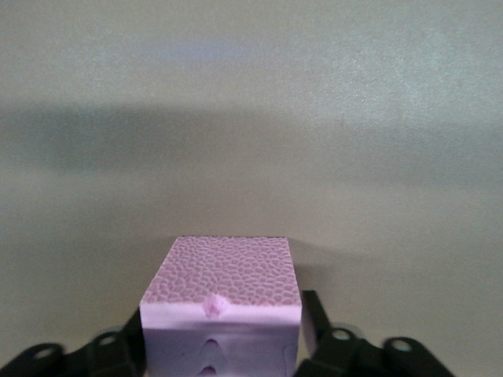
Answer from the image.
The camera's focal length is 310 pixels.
Input: I need the distance between the fingertips and the pink block. Measure in m. Tell me briefly.
Output: 0.055 m in a straight line.
